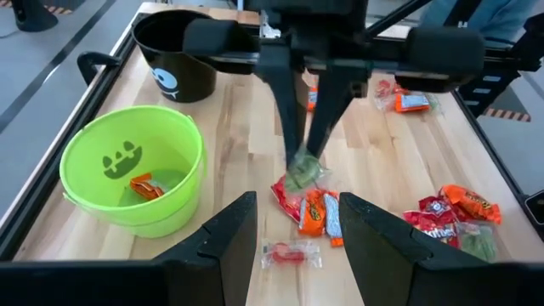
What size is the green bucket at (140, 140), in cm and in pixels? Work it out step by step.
Physical size: about 15.4 cm
Edges: (75, 135), (199, 192)
Apparent size = sqrt((199 - 75)^2 + (192 - 135)^2) = 136 px
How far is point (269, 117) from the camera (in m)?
0.52
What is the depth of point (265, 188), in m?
0.42
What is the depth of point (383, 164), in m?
0.47
